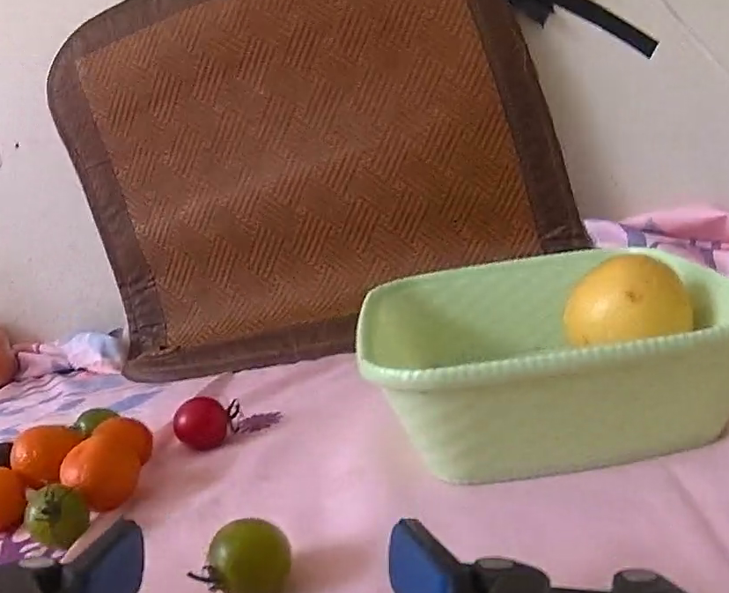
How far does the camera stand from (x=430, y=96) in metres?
0.483

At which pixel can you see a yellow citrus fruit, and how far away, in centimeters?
(629, 300), 26.5 centimeters

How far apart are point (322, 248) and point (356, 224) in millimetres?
34

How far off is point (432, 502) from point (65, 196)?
461 mm

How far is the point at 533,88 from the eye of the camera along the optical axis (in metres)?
0.475

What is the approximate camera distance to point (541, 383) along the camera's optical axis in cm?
21.7

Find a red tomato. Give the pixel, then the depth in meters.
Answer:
[202, 421], 0.315 meters

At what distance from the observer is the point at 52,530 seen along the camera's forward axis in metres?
0.232

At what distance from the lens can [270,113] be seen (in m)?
0.502

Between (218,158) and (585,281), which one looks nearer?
(585,281)

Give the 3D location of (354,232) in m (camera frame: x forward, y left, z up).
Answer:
(0.515, 0.007, 0.050)

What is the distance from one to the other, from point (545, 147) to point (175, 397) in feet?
1.071

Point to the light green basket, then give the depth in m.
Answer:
(561, 403), 0.221 m

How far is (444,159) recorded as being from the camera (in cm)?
49.0

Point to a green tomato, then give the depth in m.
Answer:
(250, 558), 0.190 m

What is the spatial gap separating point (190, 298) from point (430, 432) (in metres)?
0.357

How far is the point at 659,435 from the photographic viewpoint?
23.0cm

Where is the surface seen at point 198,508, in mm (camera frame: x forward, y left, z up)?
(259, 69, -89)

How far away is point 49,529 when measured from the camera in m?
0.231

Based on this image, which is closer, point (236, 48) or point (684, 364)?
point (684, 364)

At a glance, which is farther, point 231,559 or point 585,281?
point 585,281
